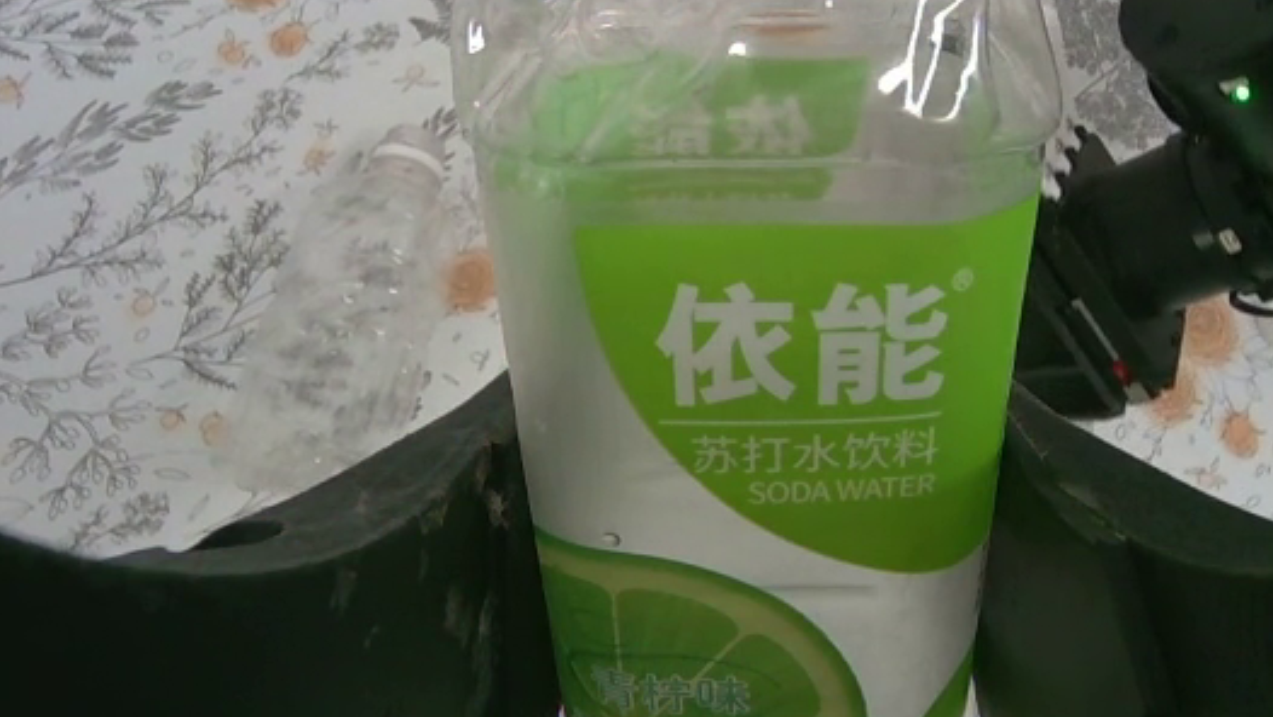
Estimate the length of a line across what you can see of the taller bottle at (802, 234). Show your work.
Physical size ≈ 5.3 cm
Endpoints: (490, 234), (1029, 234)
Size in pixels = 1029 - 490 = 539 px
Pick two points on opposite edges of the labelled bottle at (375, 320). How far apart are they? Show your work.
Physical size ≈ 7.1 cm
Endpoints: (278, 292), (429, 336)
Size in pixels = √((429 - 278)² + (336 - 292)²) = 157 px
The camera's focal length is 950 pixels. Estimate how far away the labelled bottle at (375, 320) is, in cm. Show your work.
Distance from the camera = focal length · physical size / size in pixels = 950 · 7.1 / 157 = 43.0 cm
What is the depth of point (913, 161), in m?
0.085
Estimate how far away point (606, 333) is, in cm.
9.0
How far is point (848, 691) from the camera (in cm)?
10.3
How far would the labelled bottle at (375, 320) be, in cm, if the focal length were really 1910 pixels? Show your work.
Distance from the camera = focal length · physical size / size in pixels = 1910 · 7.1 / 157 = 86.4 cm
